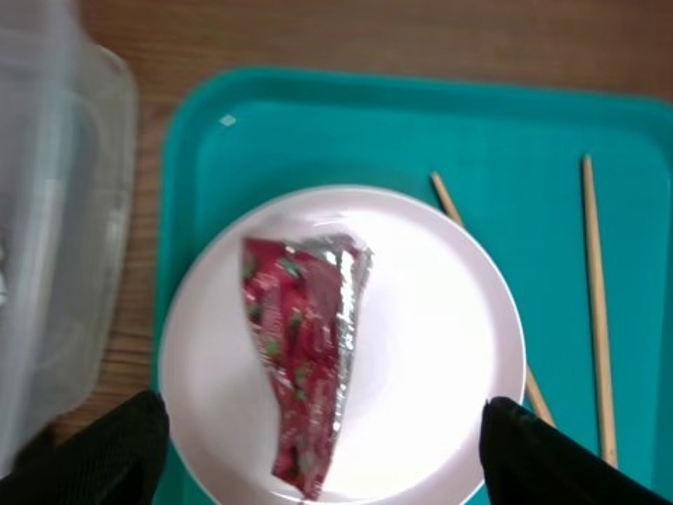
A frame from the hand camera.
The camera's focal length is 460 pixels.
**How much farther forward along the approach axis is the plate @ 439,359 than the fingertips, in inches?**
5.1

**How much space is there between your fingertips and the chopstick @ 536,397, in inches?**
8.2

**Is the plate found on the right side of the jaws from the camera's view? (yes/no)**
yes

